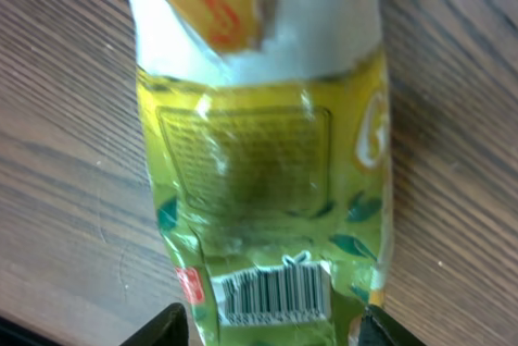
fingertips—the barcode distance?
0.9 centimeters
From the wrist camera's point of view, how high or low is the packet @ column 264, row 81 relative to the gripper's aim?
Up by 6.2 centimeters
